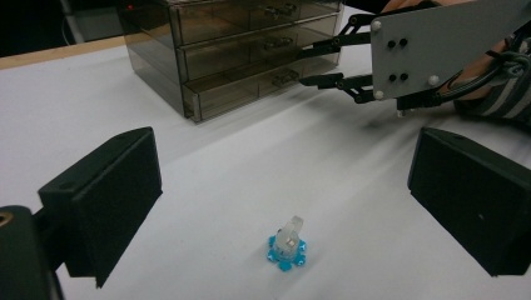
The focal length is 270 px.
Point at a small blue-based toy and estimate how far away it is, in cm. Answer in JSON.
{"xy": [286, 245], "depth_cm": 15.6}
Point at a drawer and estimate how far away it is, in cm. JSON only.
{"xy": [207, 59], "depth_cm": 25.2}
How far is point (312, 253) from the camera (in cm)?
17.2
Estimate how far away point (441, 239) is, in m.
0.185
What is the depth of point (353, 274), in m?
0.163
